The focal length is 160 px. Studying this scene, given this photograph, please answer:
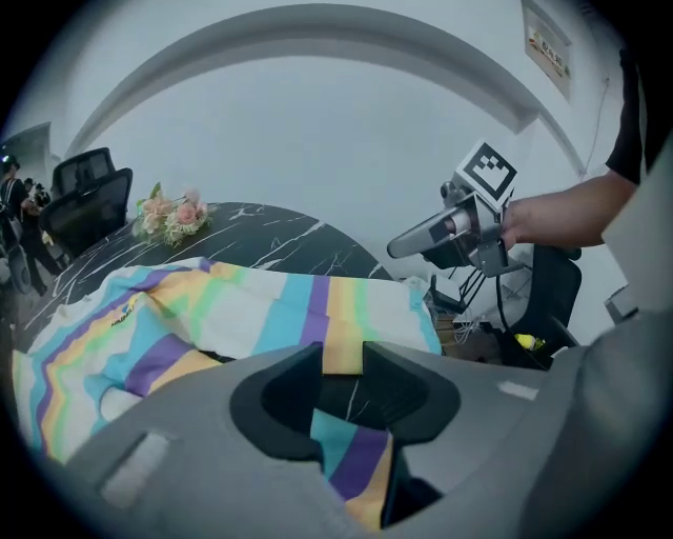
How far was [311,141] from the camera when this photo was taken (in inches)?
21.66

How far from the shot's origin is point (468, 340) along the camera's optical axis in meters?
0.934

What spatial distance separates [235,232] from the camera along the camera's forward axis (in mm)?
300

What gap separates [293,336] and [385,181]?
68.4cm

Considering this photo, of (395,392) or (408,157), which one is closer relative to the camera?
(395,392)

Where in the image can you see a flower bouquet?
(171,214)

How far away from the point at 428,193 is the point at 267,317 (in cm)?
77.0

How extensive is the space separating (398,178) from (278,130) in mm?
546

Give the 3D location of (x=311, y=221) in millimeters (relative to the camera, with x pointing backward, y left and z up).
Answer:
(-404, 71, 113)

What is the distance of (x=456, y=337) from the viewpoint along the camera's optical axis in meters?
0.949

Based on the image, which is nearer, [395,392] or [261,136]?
[395,392]

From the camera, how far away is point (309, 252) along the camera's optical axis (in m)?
0.286

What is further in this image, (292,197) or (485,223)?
(292,197)

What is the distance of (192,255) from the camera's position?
0.716 feet

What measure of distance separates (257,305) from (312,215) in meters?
0.646

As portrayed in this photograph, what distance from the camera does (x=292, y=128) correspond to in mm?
521

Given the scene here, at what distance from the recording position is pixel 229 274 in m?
0.201

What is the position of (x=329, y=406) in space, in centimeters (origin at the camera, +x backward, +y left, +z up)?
(-10.5, 0.8, -11.7)
